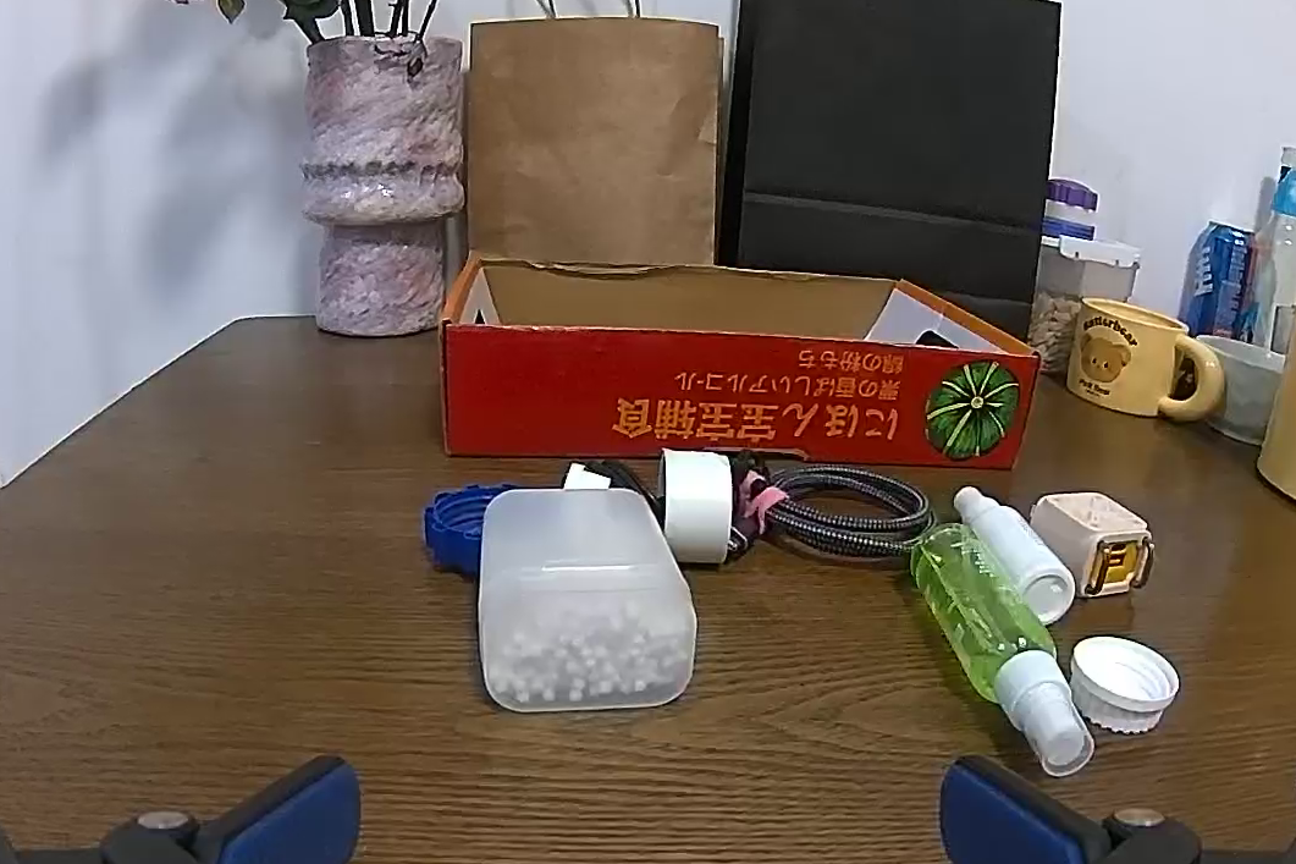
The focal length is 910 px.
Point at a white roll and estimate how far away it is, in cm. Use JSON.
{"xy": [694, 477], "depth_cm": 36.0}
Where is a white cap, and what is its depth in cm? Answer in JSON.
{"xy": [1033, 692], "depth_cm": 26.6}
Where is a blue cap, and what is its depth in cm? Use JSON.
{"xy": [457, 515], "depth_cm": 36.2}
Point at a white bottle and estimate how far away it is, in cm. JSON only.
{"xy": [986, 515], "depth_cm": 38.7}
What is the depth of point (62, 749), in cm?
23.9
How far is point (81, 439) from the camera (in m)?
0.476
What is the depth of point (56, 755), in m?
0.236
